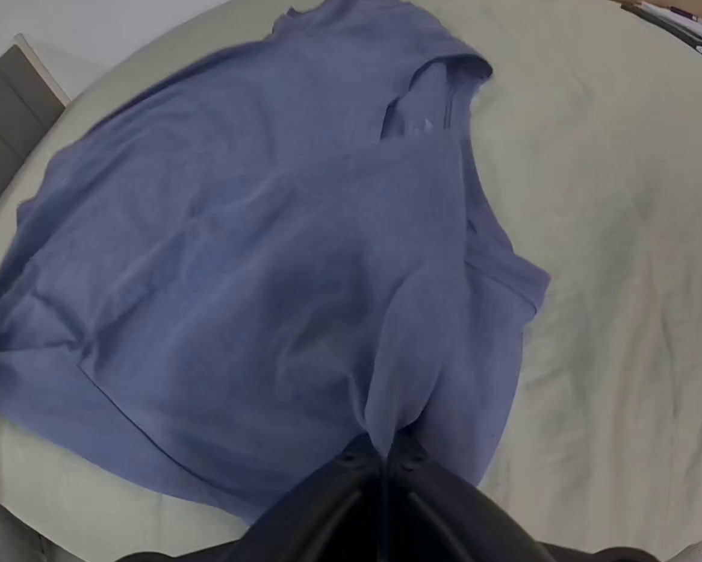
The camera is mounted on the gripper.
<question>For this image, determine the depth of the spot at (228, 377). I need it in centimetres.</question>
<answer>Approximately 15.3 centimetres.</answer>
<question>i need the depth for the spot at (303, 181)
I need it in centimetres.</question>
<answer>Somewhere near 20.1 centimetres.</answer>
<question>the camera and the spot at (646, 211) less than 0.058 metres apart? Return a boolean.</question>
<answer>false</answer>
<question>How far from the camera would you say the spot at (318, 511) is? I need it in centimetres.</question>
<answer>Somewhere near 6.5 centimetres.</answer>
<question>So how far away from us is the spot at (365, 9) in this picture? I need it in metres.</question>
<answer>0.330 metres, roughly.</answer>
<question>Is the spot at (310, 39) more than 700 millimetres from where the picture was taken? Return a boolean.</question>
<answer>false</answer>
